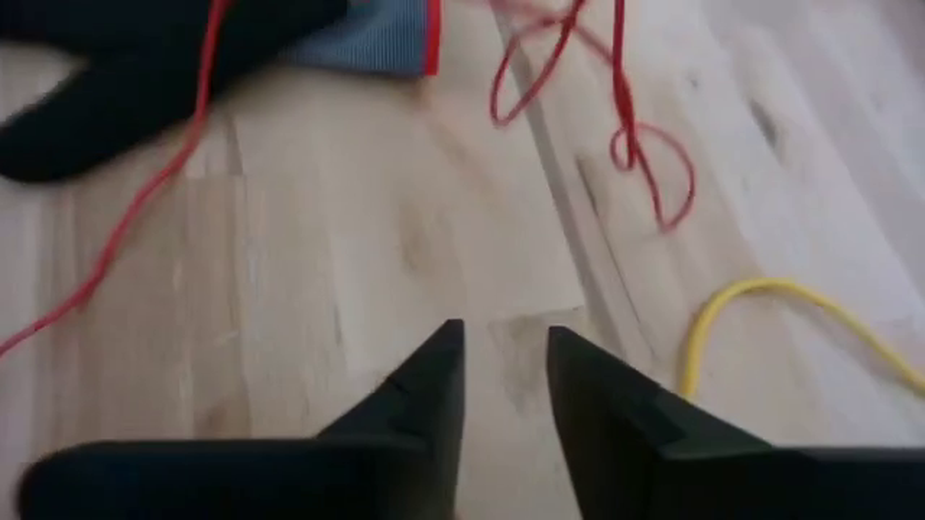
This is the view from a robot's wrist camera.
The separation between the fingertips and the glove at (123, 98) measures 14.9 centimetres.
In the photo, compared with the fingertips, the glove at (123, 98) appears higher.
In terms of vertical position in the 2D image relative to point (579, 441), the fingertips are further up.
